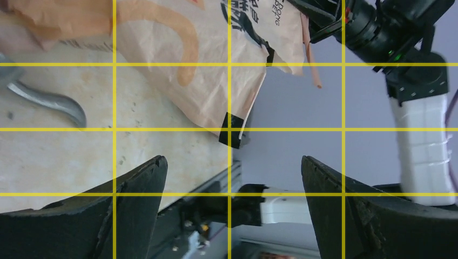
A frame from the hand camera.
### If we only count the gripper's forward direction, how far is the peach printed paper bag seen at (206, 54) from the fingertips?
Approximately 7.2 centimeters

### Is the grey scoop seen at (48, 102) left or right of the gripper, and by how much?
Left: 17.3 centimeters

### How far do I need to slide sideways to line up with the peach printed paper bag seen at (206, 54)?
Left: 2.0 centimeters

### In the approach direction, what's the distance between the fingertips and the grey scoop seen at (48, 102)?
Approximately 7.7 centimeters

